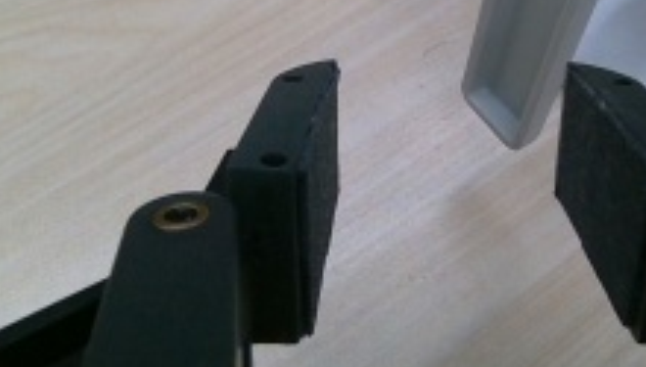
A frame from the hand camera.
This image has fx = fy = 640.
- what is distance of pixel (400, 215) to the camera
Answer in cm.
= 16.3
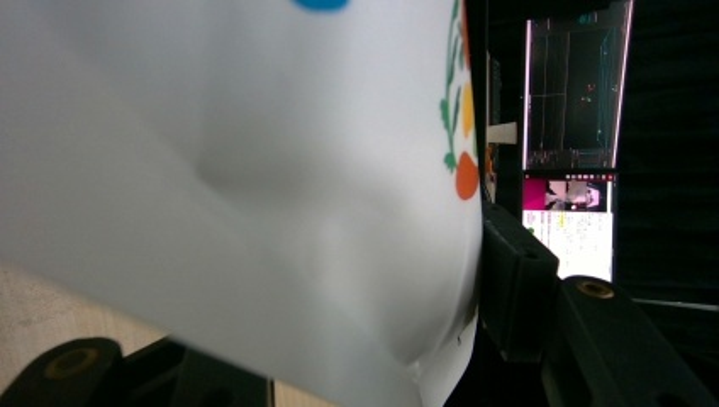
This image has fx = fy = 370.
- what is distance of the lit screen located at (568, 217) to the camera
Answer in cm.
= 155.6
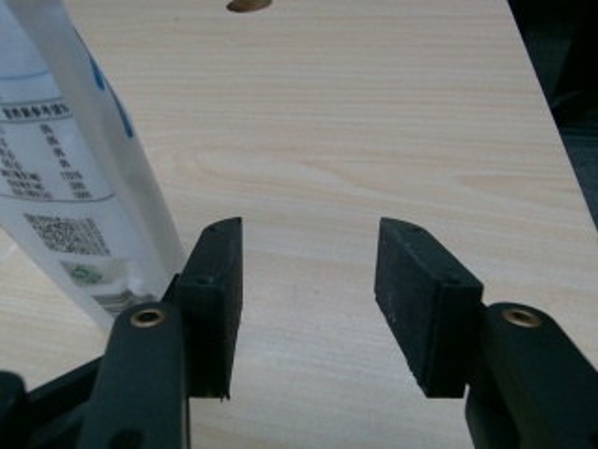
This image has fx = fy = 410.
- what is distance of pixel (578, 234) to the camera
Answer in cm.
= 19.6
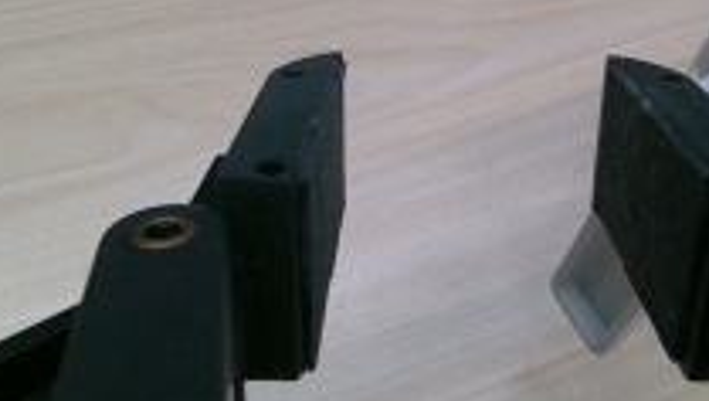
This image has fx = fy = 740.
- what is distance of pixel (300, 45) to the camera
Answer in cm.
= 26.2
